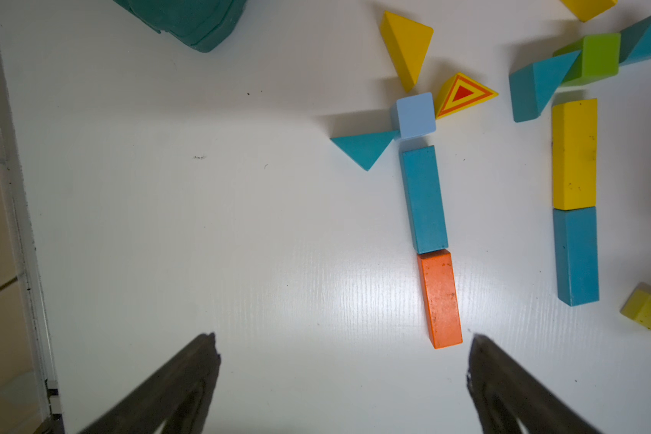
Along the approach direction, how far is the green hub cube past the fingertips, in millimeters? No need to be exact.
168

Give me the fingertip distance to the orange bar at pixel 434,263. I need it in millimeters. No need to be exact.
170

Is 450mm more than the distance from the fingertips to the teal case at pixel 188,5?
Yes.

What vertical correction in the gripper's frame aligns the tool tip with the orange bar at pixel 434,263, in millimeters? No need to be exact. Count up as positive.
-69

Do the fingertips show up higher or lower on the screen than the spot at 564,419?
Higher.

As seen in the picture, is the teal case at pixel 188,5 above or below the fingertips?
Above.

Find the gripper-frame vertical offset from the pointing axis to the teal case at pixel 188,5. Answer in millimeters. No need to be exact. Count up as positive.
121

